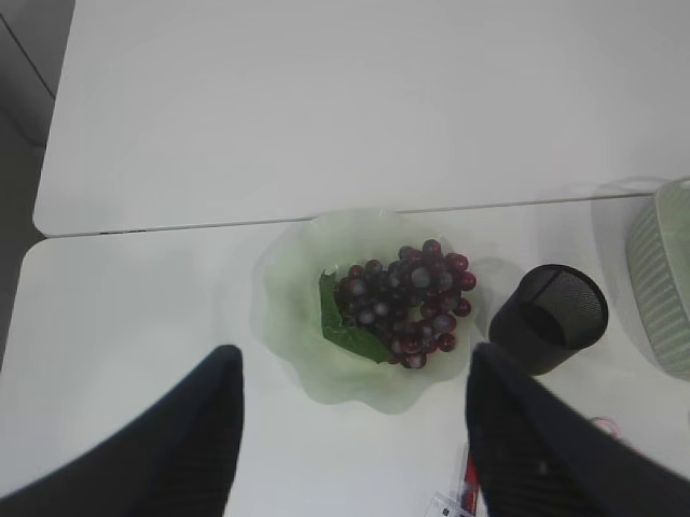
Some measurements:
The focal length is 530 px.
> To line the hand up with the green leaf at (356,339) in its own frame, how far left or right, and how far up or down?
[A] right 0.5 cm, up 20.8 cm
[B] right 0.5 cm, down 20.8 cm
B
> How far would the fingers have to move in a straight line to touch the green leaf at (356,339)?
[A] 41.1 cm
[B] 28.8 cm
A
